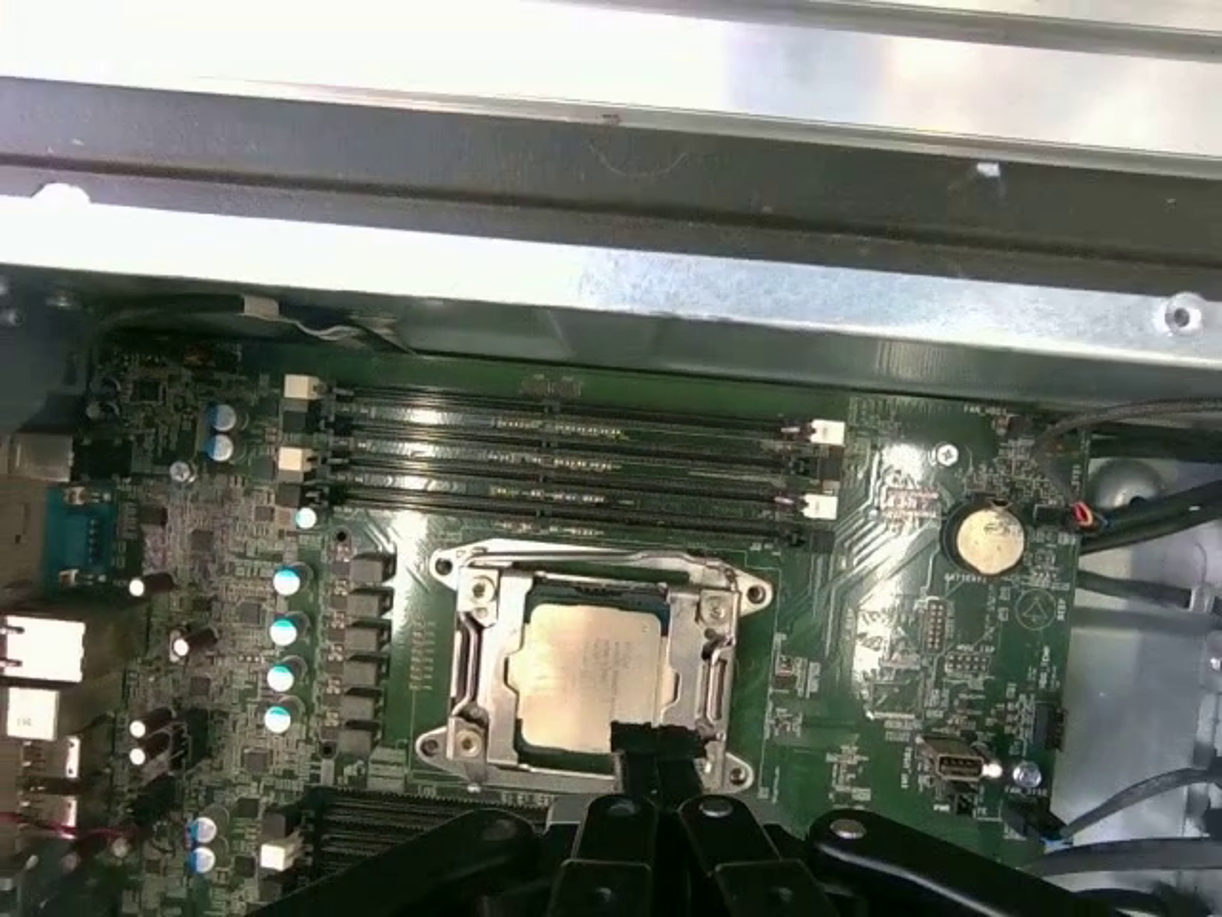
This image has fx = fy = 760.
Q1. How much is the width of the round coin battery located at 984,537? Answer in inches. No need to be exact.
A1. 1

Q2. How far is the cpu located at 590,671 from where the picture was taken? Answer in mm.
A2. 224

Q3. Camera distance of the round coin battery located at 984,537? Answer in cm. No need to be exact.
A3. 22

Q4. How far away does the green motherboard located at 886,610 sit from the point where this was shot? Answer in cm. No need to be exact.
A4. 23

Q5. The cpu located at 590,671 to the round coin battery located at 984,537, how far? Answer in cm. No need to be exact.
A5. 12

